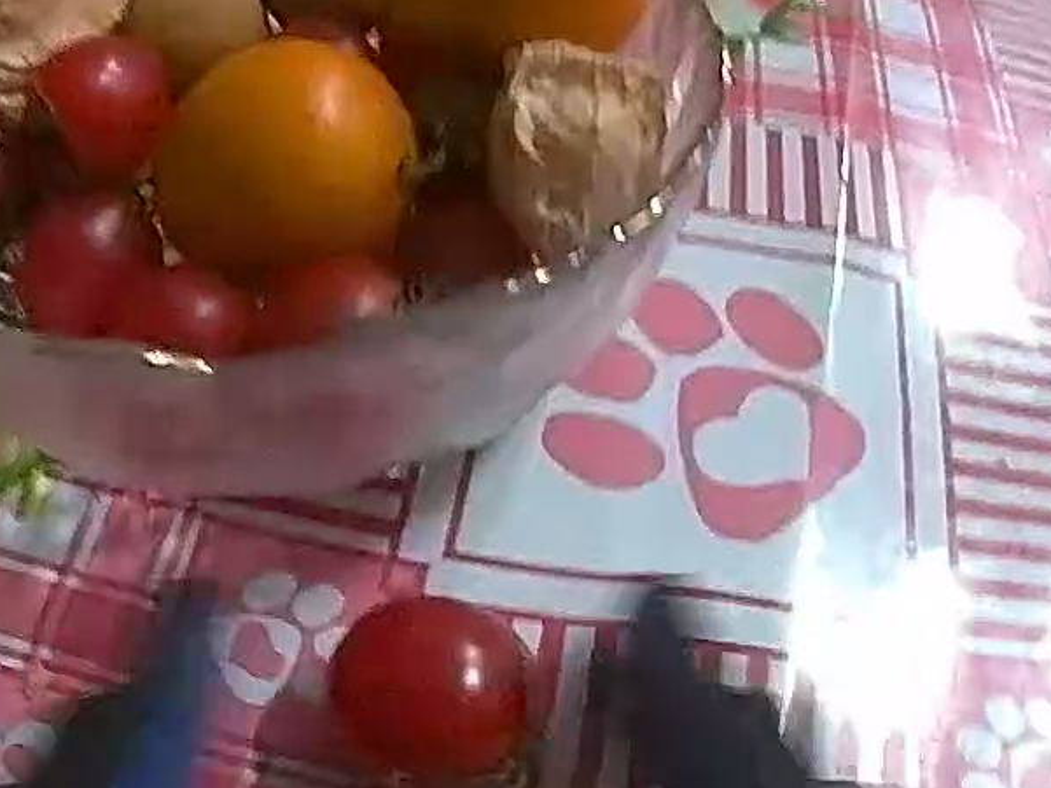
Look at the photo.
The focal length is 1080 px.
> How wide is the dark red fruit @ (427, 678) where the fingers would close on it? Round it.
0.02 m
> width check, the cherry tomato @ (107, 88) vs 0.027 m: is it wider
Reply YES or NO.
NO
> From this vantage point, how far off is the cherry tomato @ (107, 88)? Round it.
0.14 m
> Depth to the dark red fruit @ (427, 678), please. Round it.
0.11 m
